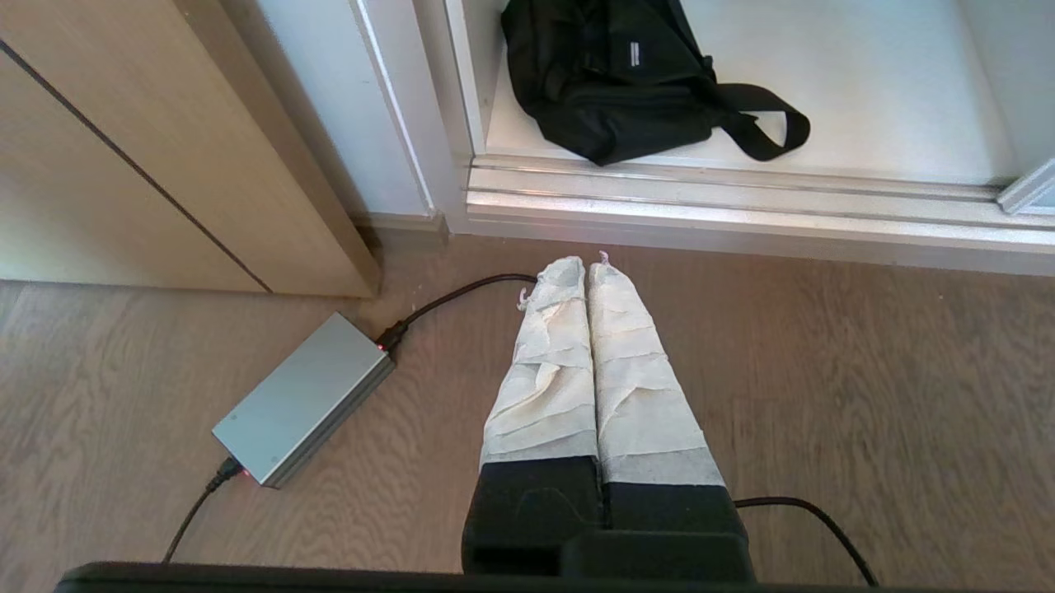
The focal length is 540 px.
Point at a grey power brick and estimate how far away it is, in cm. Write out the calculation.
Position in the image: (301, 400)
Edges: (238, 465), (367, 337)
Span in the image = √((367 - 238)² + (465 - 337)²) = 182 px
Real span ≈ 21.9 cm
Depth = focal length × real span / span in the image = 540 × 21.9 / 182 = 65.0 cm
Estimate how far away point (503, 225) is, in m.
0.82
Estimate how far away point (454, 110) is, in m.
0.68
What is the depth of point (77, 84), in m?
0.42
